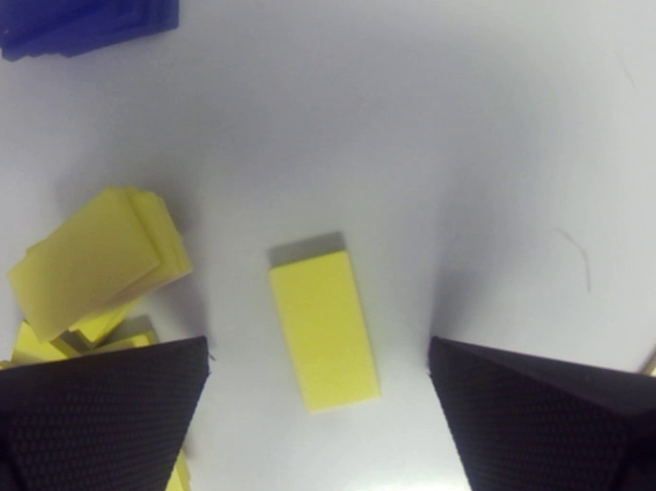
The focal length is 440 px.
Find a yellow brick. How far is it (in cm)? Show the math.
Location: (321, 330)
Edge pixels: (286, 342), (363, 322)
Apparent span = √((363 - 286)² + (342 - 322)²) = 80 px
Physical span ≈ 2.1 cm
Depth = focal length × physical span / apparent span = 440 × 2.1 / 80 = 11.6 cm
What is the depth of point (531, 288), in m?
0.114
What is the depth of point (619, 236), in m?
0.112
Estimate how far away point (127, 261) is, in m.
0.092
